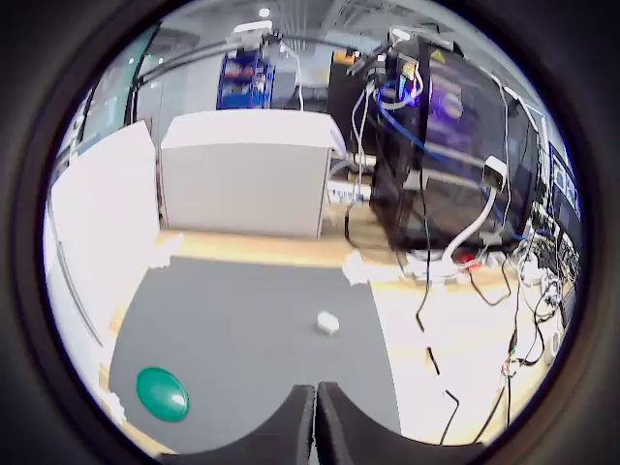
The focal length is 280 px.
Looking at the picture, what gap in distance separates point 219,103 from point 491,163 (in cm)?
476.4

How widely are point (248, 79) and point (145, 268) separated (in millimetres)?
4472

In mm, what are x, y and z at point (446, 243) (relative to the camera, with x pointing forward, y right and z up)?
(531, 289, -7)

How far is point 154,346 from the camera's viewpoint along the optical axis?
0.273m

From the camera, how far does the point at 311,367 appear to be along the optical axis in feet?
0.965

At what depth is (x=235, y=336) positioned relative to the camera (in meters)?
0.323

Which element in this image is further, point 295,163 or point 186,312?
point 295,163

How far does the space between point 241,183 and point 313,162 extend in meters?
0.134

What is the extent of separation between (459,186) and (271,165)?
363mm

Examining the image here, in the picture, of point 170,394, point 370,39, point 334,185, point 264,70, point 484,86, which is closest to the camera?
point 170,394

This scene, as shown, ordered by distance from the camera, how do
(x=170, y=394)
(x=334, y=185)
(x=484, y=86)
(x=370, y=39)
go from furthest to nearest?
(x=370, y=39), (x=334, y=185), (x=484, y=86), (x=170, y=394)

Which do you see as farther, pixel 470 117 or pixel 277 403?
pixel 470 117

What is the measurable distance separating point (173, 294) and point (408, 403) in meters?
0.371

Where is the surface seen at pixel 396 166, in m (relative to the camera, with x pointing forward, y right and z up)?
(0.497, 0.163, 0.144)

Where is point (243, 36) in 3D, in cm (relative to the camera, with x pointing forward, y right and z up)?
(33.2, -13.4, 39.4)

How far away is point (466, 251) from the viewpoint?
0.545m

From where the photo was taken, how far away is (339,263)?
1.585 ft

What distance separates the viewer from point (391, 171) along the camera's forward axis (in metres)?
0.524

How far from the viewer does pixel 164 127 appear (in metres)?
3.411

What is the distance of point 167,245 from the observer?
474 millimetres

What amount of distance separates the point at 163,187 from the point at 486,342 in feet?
2.222

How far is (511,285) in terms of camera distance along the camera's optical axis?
0.443 m

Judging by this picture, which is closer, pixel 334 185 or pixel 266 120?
pixel 266 120
